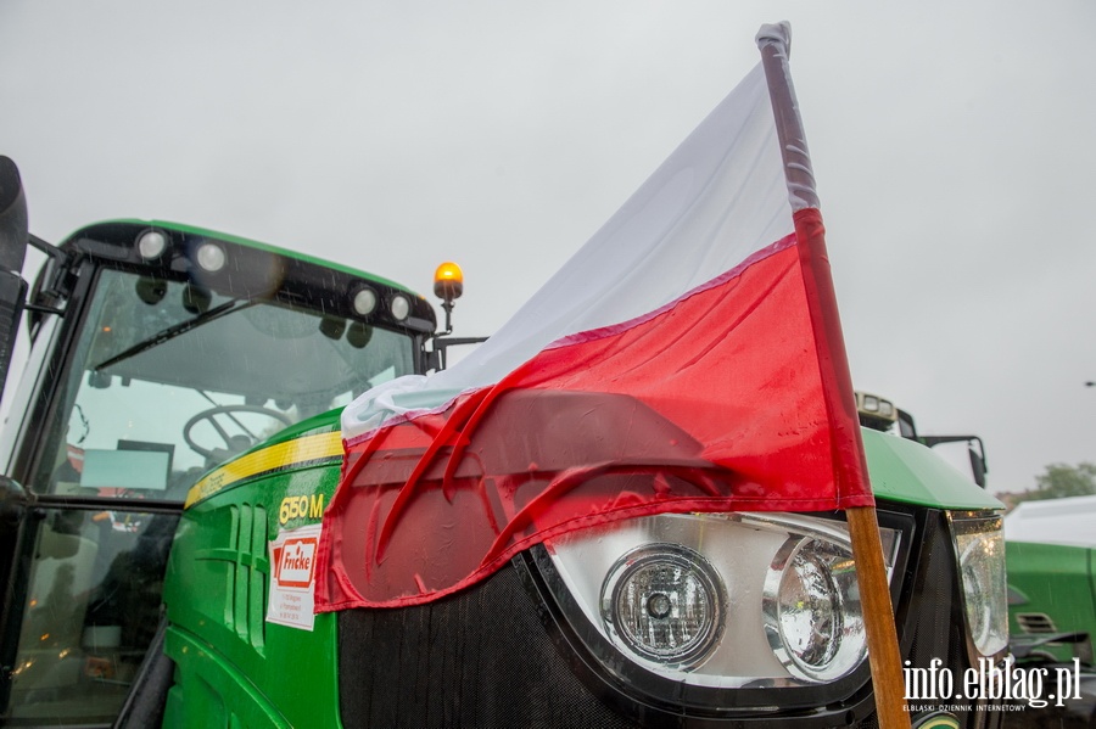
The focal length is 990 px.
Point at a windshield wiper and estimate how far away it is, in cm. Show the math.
Pixel: (175, 331)
Endpoints: (91, 369), (253, 301)
Apparent span = √((253 - 91)² + (369 - 301)²) = 176 px
Actual span ≈ 59.0 cm
Depth = focal length × actual span / apparent span = 990 × 59.0 / 176 = 331.9 cm
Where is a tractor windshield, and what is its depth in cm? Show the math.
Pixel: (197, 382)
Endpoints: (51, 419), (409, 338)
Apparent span = √((409 - 51)² + (419 - 338)²) = 367 px
Actual span ≈ 122.9 cm
Depth = focal length × actual span / apparent span = 990 × 122.9 / 367 = 331.5 cm
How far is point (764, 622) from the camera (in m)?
1.565
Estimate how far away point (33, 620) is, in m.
3.038
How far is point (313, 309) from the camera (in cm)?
366.8
